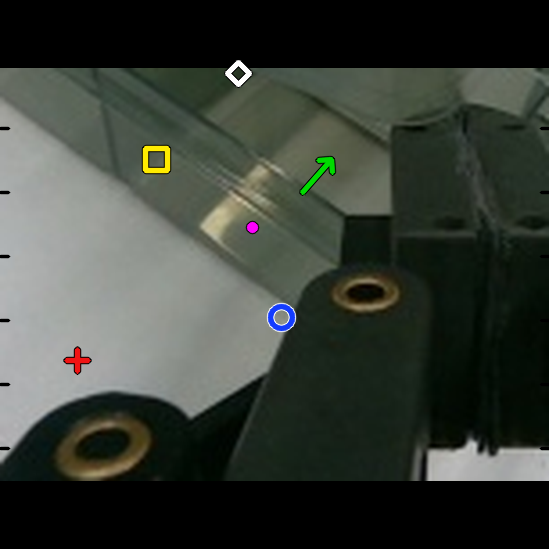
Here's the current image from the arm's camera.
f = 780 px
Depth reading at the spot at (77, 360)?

5.8 inches

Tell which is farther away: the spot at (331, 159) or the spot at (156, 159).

the spot at (331, 159)

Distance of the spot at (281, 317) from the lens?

6.0 inches

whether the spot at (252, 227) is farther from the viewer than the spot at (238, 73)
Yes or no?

no

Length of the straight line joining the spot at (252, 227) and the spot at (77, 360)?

1.5 inches

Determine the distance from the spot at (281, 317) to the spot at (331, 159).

1.6 inches

